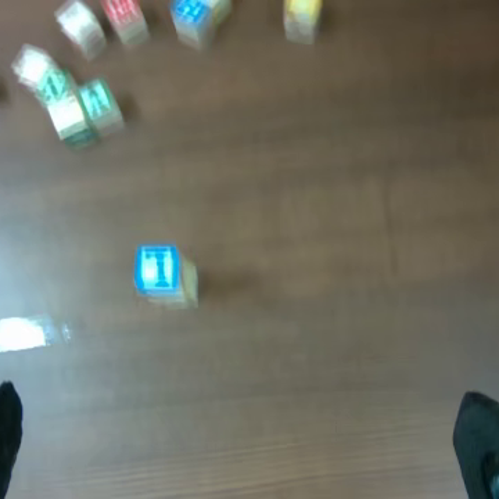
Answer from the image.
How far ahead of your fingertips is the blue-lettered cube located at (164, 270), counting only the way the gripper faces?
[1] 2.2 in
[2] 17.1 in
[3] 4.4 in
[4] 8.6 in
4
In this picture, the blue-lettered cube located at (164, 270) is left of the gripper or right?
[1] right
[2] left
2
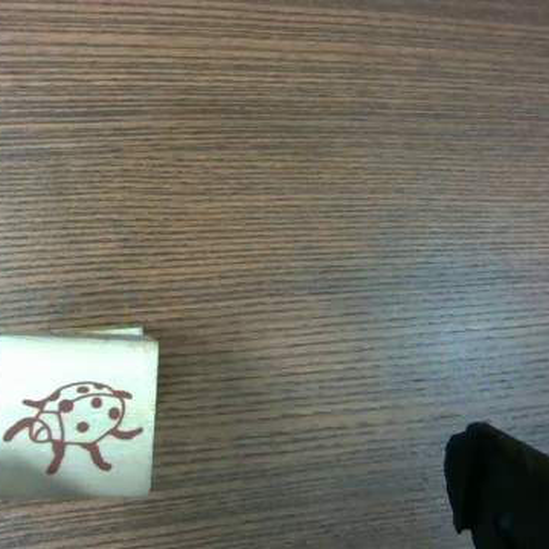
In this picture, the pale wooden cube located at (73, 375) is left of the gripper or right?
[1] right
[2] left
2
